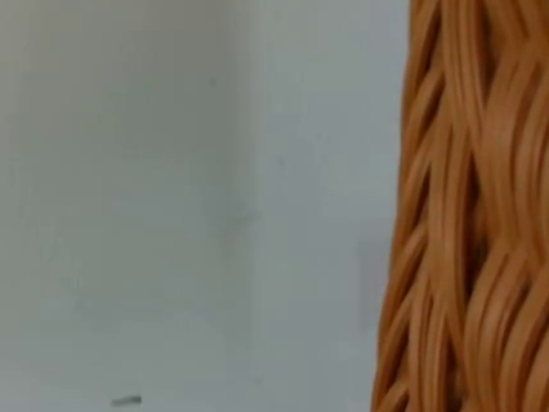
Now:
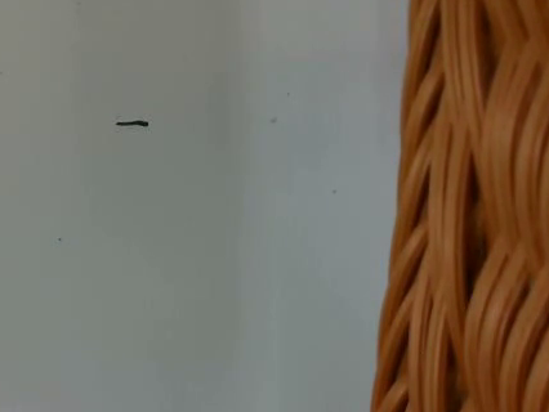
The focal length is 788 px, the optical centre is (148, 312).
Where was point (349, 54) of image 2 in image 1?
[331, 306]
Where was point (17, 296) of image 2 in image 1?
out of view
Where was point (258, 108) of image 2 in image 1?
[244, 364]
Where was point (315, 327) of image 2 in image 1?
out of view
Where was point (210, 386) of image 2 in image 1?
out of view
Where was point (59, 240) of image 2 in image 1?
out of view
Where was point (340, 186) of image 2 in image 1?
out of view
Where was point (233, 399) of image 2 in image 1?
out of view
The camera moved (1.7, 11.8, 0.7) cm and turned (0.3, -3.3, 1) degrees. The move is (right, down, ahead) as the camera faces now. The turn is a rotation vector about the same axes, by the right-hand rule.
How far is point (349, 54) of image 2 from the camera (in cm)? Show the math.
In image 1: (331, 306)
Lens distortion: small
With the camera's turn undone = (331, 306) rotated by (-0.3, 3.3, -1) degrees = (379, 306)
Parallax in y = 306 − 54 = 252 px
Pixels from centre = 306 − 312 = -6 px
Depth = (focal length × move down − pixels from centre × move ahead) ÷ parallax = (788 × 11.8 − (-6) × 0.7) ÷ 252 = (9298.4 − (-4.2)) ÷ 252 = 9302.6 ÷ 252 = 36.9 cm
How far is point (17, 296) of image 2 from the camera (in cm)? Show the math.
In image 1: out of view, so can't triangulate
Depth by eye ≈ 33.1 cm
